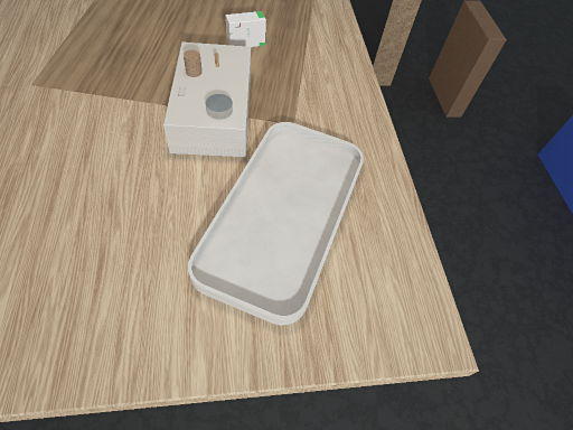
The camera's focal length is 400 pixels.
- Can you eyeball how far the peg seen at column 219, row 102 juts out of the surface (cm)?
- 1.3 cm
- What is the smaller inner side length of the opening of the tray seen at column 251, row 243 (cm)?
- 14.1 cm
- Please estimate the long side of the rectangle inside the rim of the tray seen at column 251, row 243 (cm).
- 28.6 cm
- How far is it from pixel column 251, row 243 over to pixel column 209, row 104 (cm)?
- 19.9 cm
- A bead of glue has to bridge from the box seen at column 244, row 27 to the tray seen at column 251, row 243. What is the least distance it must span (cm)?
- 21.6 cm
